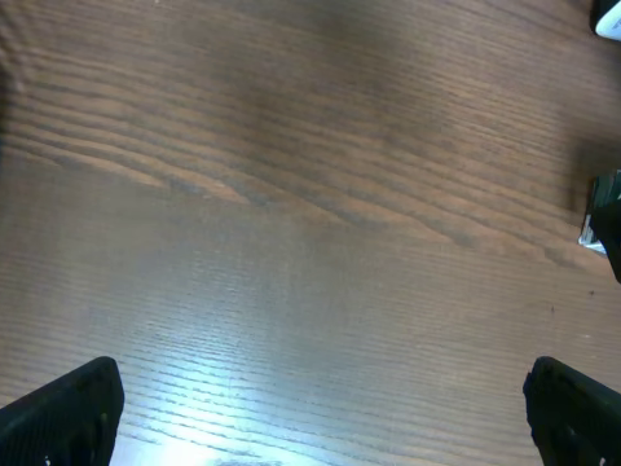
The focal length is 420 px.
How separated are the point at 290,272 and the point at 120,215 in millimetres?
129

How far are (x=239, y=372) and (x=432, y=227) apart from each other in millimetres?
184

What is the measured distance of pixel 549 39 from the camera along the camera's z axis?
1.146ft

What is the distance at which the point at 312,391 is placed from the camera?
0.313 metres

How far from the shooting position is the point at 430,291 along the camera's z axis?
328mm

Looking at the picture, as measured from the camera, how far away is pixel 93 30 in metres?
0.307

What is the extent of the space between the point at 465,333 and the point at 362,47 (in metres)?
0.240

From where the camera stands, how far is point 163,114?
12.20 inches

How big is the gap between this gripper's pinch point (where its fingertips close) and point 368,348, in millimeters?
235

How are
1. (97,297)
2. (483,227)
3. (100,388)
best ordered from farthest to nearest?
(483,227) > (97,297) > (100,388)

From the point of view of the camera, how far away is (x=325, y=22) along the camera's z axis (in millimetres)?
327

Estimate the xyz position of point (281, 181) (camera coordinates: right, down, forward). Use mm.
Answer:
(-22, -38, 318)

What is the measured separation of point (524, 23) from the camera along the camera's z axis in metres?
0.347

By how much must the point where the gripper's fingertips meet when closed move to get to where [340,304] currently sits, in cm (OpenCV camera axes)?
(2.2, 2.1, 22.4)

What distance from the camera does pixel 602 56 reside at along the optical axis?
355mm

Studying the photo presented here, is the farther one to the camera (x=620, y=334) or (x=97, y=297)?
(x=620, y=334)

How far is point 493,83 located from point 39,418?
369 millimetres

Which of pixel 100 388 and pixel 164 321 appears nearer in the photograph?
pixel 100 388

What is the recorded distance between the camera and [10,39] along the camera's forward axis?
0.300 metres

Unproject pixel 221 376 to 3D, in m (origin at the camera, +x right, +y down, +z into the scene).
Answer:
(-0.064, 0.104, 0.306)

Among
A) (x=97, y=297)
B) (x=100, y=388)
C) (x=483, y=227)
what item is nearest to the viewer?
(x=100, y=388)

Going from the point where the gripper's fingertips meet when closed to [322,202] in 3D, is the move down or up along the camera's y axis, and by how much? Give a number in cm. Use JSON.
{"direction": "up", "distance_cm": 5.7}

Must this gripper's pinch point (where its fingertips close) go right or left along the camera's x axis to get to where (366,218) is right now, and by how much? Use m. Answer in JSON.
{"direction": "right", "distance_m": 0.042}

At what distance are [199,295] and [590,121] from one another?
352 millimetres

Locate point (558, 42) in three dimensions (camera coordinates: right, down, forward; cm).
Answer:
(21.1, -16.3, 35.0)

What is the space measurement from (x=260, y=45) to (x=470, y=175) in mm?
193
